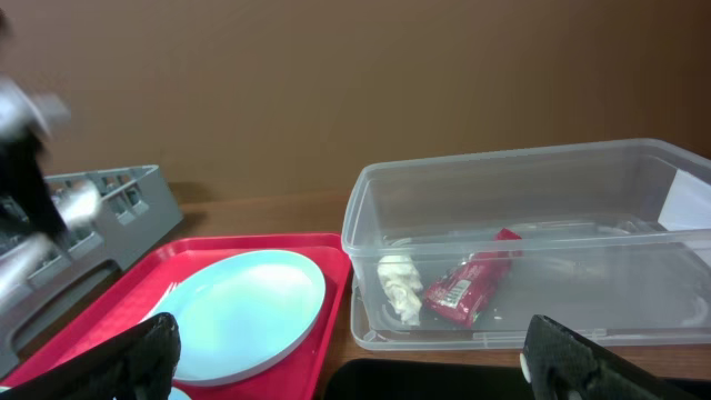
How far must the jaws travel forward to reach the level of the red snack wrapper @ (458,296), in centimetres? approx. 15.6 cm
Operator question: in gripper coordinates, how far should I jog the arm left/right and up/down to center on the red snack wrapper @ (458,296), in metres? 0.083 m right / 0.117 m down
